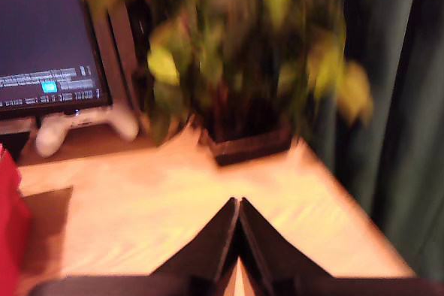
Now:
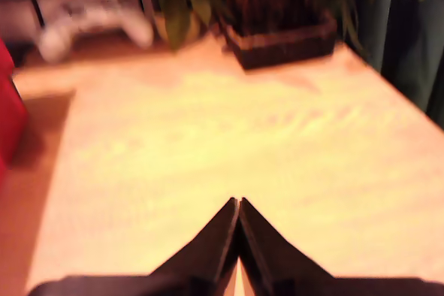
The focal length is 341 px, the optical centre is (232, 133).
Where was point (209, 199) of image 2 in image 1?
out of view
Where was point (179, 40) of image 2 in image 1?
[162, 138]
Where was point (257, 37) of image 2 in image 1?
[227, 143]
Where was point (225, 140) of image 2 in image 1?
hidden
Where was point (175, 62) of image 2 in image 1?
[158, 157]
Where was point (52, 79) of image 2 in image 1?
[49, 175]
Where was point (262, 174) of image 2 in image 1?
hidden
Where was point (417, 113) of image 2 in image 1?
[353, 212]
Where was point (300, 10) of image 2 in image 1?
[263, 111]
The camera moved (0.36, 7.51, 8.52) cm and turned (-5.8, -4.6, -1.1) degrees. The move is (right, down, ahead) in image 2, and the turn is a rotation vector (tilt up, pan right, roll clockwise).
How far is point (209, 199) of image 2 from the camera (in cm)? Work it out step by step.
Same point in image 1: out of view, so can't triangulate
Estimated depth ≈ 26.4 cm
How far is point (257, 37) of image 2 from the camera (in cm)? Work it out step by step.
Same point in image 1: (227, 143)
Lens distortion: small
Corrected for the turn = (227, 143) rotated by (5.8, 4.6, 1.1) degrees = (255, 109)
Shift in y = 109 − 37 = 72 px
Pixels from centre = 109 − 133 = -24 px
Depth = (focal length × move down − pixels from centre × move ahead) / shift = (341 × 7.51 − (-24) × 8.52) / 72 = (2560.91 − (-204.48)) / 72 = 2765.39 / 72 = 38.4 cm
